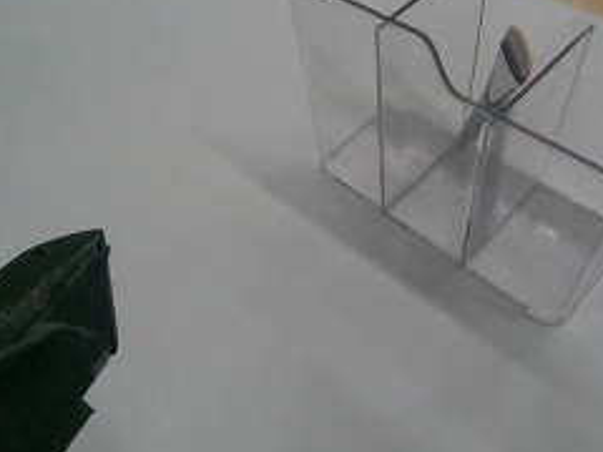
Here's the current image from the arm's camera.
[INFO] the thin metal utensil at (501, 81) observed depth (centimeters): 22.0
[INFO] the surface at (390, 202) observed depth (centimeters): 22.6
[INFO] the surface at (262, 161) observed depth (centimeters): 26.8
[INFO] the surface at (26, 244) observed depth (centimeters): 25.9
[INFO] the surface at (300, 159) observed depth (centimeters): 26.5
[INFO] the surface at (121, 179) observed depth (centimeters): 27.5
